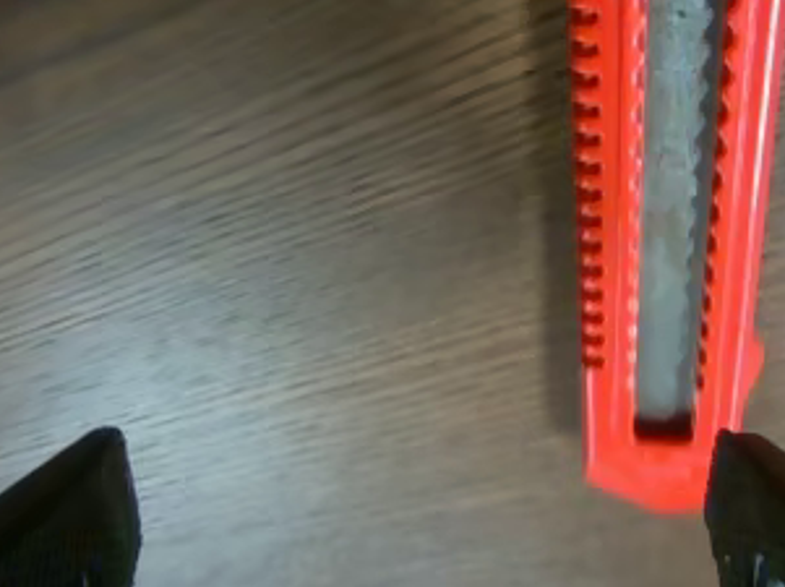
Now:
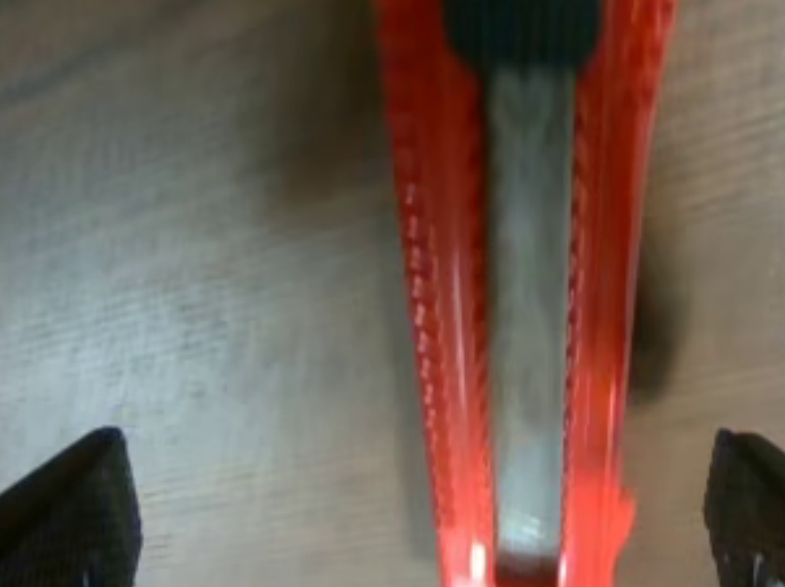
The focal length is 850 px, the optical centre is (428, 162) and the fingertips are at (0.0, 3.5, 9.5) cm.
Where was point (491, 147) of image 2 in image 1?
out of view
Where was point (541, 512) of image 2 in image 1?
[678, 355]
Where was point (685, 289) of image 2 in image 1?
out of view
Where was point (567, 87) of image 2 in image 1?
out of view
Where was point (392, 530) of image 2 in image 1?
[532, 403]
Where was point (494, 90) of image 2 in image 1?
out of view
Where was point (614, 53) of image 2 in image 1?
out of view
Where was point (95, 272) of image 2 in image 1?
[274, 153]
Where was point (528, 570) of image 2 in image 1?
[664, 416]
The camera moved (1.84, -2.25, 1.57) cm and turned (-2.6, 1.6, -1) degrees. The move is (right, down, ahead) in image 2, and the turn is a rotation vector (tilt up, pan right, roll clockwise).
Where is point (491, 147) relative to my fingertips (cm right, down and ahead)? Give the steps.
Same point in image 1: out of view, so can't triangulate
Depth: about 8.5 cm
Right of the camera = (x - centre x) * depth / focal length = (491 - 428) * 8.5 / 850 = 0.6 cm
Down from the camera = (y - centre y) * depth / focal length = (147 - 162) * 8.5 / 850 = -0.1 cm
From the fingertips = (right, down, depth) - fingertips = (0.6, -0.1, 8.5) - (0.0, 3.5, 9.5) = (0.6, -3.6, -1.0) cm
Between the fingers? no
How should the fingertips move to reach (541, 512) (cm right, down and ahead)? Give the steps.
Same point in image 1: (678, 355)
Lens distortion: small
Without the rotation = (678, 355) rotated by (2.6, -1.6, 1) degrees = (647, 318)
Disparity in y = 318 - 512 = -194 px
Pixels from centre = 318 - 162 = 156 px
Depth = (focal length * move down - pixels from centre * move ahead) / disparity = (850 * (-2.25) - 156 * 1.57) / (-194) = (-1912.5 - 244.92) / (-194) = -2157.42 / (-194) = 11.1 cm
Right of the camera = (x - centre x) * depth / focal length = (541 - 428) * 11.1 / 850 = 1.5 cm
Down from the camera = (y - centre y) * depth / focal length = (512 - 162) * 11.1 / 850 = 4.6 cm
From the fingertips = (right, down, depth) - fingertips = (1.5, 4.6, 11.1) - (0.0, 3.5, 9.5) = (1.5, 1.1, 1.6) cm
Between the fingers? maybe
